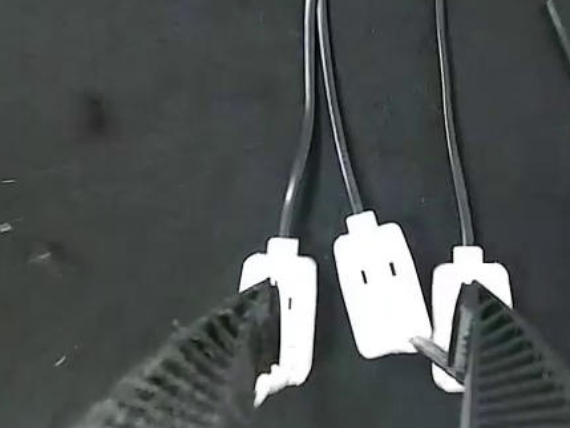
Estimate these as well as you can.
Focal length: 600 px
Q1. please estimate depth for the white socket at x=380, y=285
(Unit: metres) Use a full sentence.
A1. Looking through the camera, the white socket at x=380, y=285 is about 0.234 m away.

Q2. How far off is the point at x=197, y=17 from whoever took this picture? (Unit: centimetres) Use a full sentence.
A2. The distance between the lens and the point at x=197, y=17 is 27.1 cm.

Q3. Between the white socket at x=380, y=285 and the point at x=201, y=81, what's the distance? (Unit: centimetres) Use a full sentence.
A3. Between the white socket at x=380, y=285 and the point at x=201, y=81, the distance is 11.8 cm.

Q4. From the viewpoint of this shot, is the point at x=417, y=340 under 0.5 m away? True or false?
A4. True.

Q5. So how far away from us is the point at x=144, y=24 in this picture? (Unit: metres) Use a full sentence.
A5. The z-distance from the camera to the point at x=144, y=24 is 0.274 m.

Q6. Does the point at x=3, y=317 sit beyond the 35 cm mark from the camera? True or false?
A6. False.

